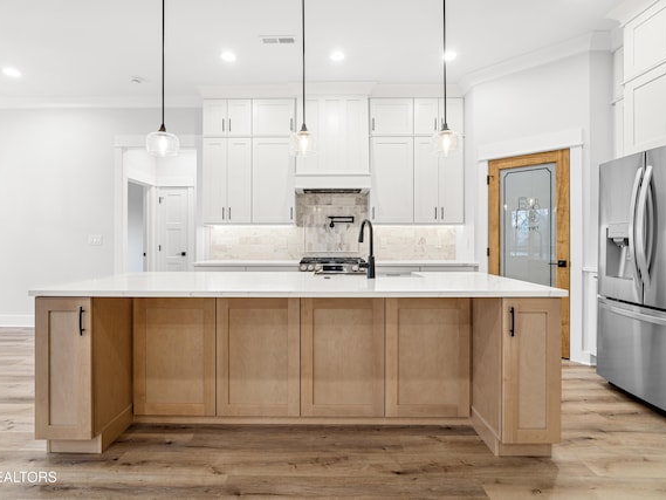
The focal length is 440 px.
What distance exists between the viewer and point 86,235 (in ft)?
18.7

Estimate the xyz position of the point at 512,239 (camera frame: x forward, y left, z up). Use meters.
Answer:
(4.68, -1.87, 0.11)

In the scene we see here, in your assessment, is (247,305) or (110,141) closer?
(247,305)

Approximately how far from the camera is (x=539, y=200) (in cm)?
447

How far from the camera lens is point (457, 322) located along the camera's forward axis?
2.65 meters

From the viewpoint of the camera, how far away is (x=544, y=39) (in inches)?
165

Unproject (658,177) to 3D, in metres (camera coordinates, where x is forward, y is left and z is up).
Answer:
(2.87, -2.07, 0.46)

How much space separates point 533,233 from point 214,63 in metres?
3.72

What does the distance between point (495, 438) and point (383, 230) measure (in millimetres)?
3472

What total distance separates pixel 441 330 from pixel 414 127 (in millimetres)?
3301

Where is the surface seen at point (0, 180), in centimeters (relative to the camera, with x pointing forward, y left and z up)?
(572, 433, 90)

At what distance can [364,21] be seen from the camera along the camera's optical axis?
3828mm

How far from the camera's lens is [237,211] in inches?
209

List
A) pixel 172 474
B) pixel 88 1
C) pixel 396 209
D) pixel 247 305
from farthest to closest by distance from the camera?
pixel 396 209 → pixel 88 1 → pixel 247 305 → pixel 172 474

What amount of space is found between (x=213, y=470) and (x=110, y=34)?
384 centimetres

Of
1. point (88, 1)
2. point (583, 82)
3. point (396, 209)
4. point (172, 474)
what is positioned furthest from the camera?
point (396, 209)

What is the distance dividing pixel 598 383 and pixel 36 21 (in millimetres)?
5591

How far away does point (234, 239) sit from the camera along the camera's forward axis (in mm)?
5631

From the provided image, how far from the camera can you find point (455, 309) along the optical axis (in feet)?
8.69

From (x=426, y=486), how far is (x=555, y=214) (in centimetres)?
323

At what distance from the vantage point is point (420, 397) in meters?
2.65

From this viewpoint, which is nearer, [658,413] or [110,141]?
[658,413]

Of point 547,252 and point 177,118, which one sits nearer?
point 547,252
